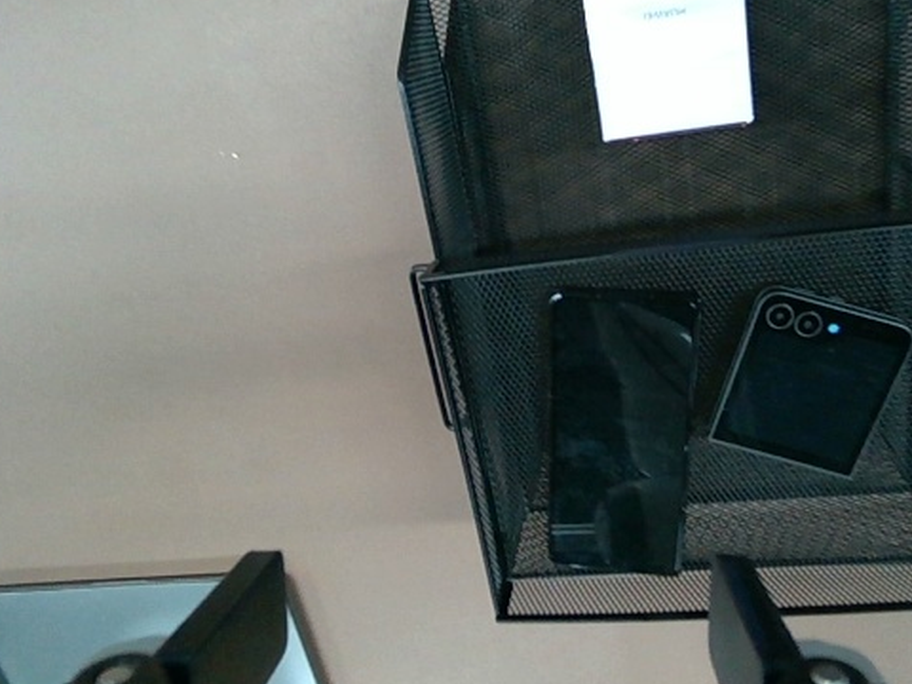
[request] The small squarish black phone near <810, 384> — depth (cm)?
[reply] The camera is 33.6 centimeters from the small squarish black phone near <810, 384>.
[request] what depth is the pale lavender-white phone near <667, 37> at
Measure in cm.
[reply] Looks like 34.5 centimeters.
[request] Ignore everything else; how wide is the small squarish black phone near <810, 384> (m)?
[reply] I'd say 0.068 meters.
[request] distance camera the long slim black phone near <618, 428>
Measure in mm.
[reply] It's 366 millimeters away.
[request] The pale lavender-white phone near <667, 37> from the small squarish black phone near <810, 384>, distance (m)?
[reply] They're about 0.175 meters apart.
